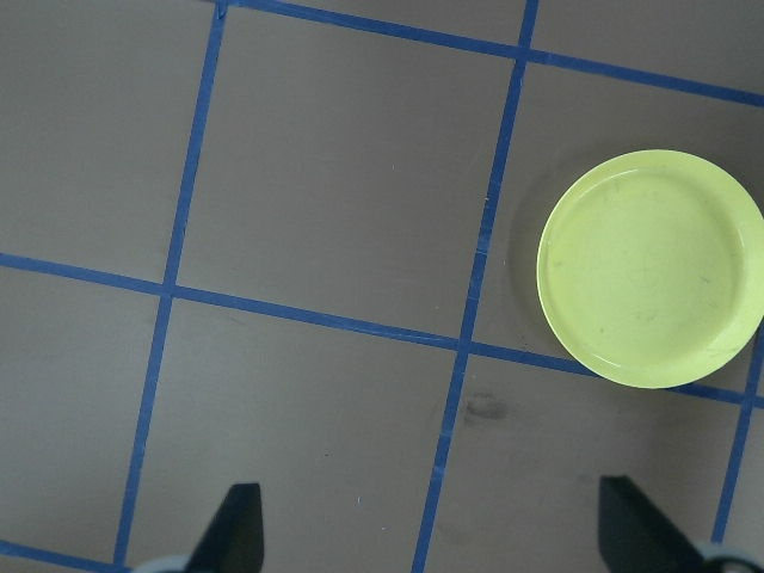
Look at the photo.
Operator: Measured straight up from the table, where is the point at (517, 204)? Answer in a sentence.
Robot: Its height is 0.0 centimetres.
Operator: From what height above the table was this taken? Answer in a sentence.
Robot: The camera is at 44.5 centimetres.
